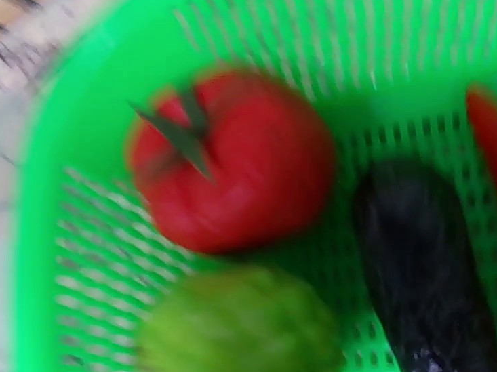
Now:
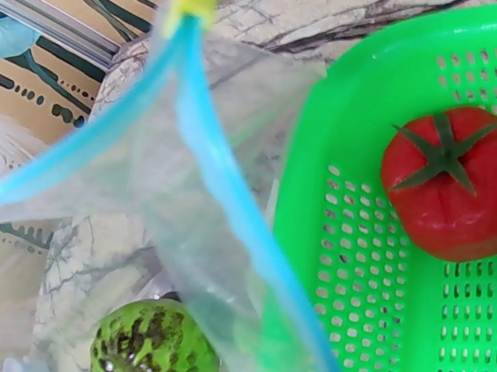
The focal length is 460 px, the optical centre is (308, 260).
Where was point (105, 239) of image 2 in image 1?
out of view
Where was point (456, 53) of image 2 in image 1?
[192, 0]
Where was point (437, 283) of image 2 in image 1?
hidden
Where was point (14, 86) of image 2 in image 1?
out of view
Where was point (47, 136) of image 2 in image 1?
out of view
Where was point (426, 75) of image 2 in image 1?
[165, 35]
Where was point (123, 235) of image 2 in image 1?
out of view
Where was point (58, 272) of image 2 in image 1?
out of view
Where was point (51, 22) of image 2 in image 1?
out of view
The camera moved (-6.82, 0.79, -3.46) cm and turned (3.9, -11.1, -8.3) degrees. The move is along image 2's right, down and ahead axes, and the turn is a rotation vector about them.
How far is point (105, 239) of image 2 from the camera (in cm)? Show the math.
Match in image 1: out of view, so can't triangulate
Depth ≈ 46.1 cm
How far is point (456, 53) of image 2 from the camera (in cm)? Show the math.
Match in image 1: (192, 0)
Lens distortion: too large to triangulate
Depth ≈ 18.5 cm
